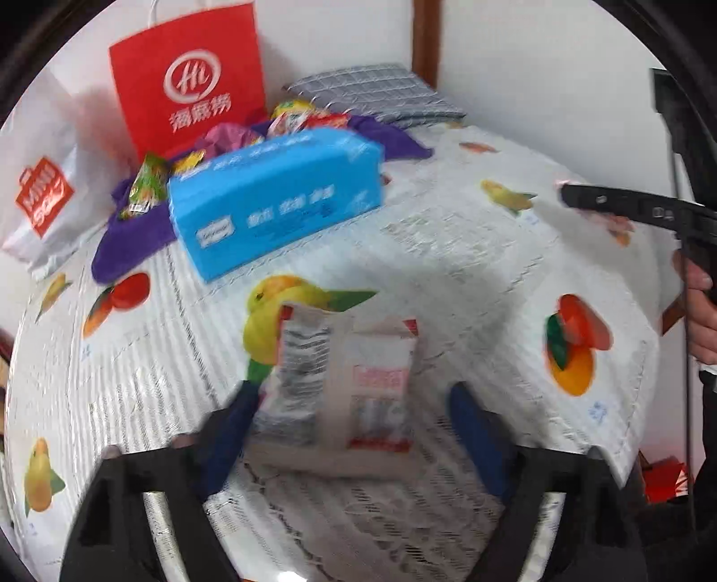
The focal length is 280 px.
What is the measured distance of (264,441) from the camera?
0.345 ft

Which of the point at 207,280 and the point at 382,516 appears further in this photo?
the point at 207,280

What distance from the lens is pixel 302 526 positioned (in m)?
0.083

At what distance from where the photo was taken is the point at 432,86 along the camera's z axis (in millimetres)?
548

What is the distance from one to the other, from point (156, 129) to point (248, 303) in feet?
1.173

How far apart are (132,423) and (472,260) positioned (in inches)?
9.15

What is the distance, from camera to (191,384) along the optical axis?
4.84 inches

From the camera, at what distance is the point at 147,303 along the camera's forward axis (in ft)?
0.532

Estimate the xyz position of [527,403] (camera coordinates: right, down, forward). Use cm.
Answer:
(8.5, 4.5, 11.0)

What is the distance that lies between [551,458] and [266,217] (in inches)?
7.51

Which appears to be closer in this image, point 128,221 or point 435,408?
point 435,408

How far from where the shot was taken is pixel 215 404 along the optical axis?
11.6 cm

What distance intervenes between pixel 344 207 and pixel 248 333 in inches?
4.64

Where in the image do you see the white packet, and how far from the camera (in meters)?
(345,380), 0.112 meters

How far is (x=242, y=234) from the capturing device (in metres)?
0.164

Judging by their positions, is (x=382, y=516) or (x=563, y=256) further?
(x=563, y=256)

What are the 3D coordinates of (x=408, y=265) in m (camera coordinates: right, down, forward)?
(0.035, -0.029, 0.170)

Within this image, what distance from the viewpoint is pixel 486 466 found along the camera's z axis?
6.8 centimetres
